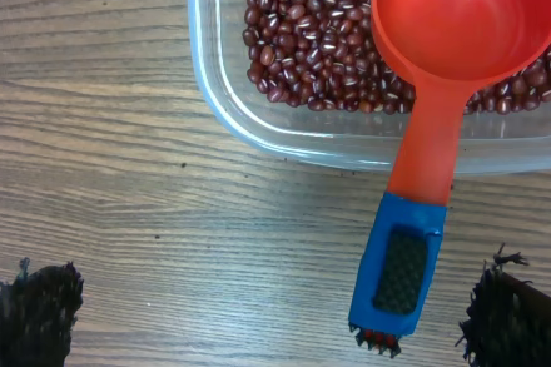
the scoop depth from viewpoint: 158 mm
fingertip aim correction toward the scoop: Right by 74 mm; up by 51 mm
